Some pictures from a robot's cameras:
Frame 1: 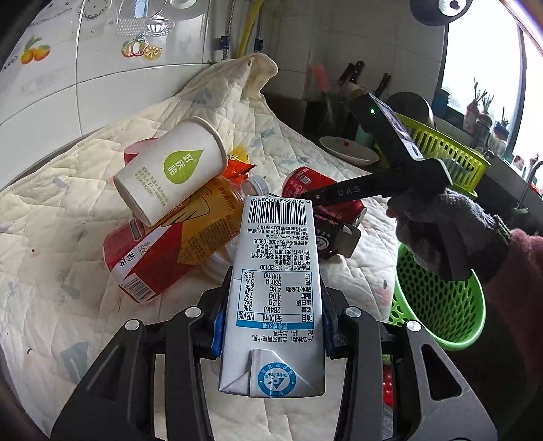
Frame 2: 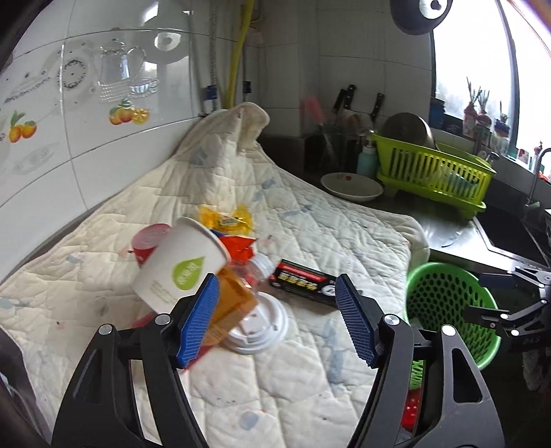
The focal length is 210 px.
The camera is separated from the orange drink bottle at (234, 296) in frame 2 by 20.0 cm.
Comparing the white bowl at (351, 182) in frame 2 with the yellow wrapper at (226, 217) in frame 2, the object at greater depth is the white bowl.
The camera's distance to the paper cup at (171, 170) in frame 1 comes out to 13.8 cm.
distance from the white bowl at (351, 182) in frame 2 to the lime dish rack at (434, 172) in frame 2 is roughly 26.9 cm
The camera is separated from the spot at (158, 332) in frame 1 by 6.7 cm.
